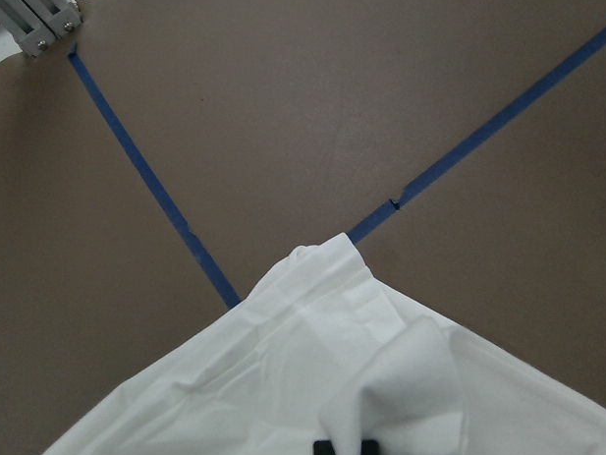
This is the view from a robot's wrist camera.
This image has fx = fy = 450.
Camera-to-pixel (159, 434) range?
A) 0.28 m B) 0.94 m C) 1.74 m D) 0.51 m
A
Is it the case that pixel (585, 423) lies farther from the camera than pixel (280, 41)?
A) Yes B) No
B
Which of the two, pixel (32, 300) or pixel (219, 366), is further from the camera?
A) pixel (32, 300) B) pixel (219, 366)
A
